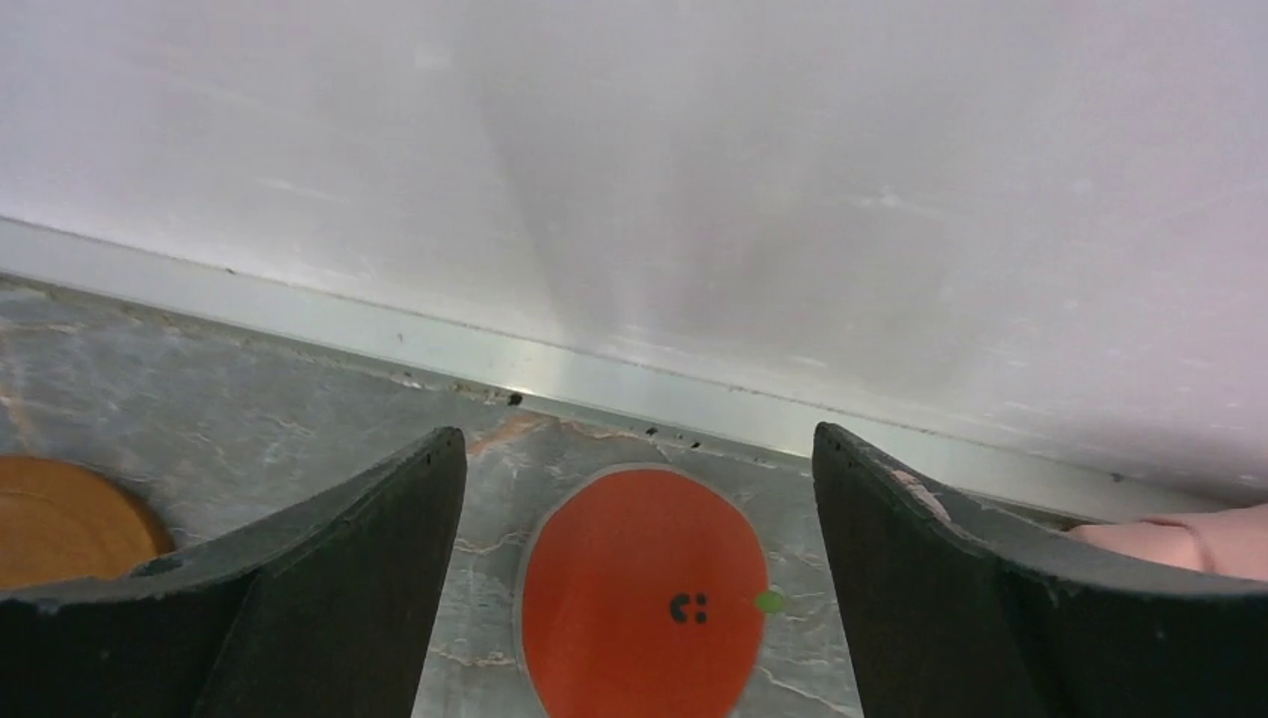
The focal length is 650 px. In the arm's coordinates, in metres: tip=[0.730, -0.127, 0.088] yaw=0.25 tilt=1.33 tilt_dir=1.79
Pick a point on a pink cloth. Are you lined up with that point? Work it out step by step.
Pink cloth: at (1199, 542)
Going straight down, the gripper lands at: (615, 511)
Offset right in the image ≈ 0.160 m
Offset up in the image ≈ -0.017 m
Image right, in the arm's axes = (cos(yaw), sin(yaw)) = (cos(0.25), sin(0.25)) = (0.969, 0.247)
Image up, in the arm's axes = (-sin(yaw), cos(yaw)) = (-0.247, 0.969)
Move = offset right * image right + offset up * image up = 0.160 * (0.969, 0.247) + (-0.017) * (-0.247, 0.969) = (0.159, 0.023) m
Target = tip + move = (0.730, -0.127) + (0.159, 0.023) = (0.889, -0.104) m
Length of the move = sqrt(0.159^2 + 0.023^2) = 0.161 m
Lined up (within 0.02 m)? 0.161 >= 0.02, so no
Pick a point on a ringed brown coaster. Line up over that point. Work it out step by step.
Ringed brown coaster: at (81, 530)
Going straight down, the gripper lands at: (615, 511)
Offset right in the image ≈ -0.156 m
Offset up in the image ≈ -0.011 m
Image right, in the arm's axes = (cos(yaw), sin(yaw)) = (cos(0.25), sin(0.25)) = (0.969, 0.247)
Image up, in the arm's axes = (-sin(yaw), cos(yaw)) = (-0.247, 0.969)
Move = offset right * image right + offset up * image up = -0.156 * (0.969, 0.247) + (-0.011) * (-0.247, 0.969) = (-0.148, -0.049) m
Target = tip + move = (0.730, -0.127) + (-0.148, -0.049) = (0.582, -0.176) m
Length of the move = sqrt((-0.148)^2 + (-0.049)^2) = 0.156 m
Lined up before moving (within 0.02 m)? 0.156 >= 0.02, so no
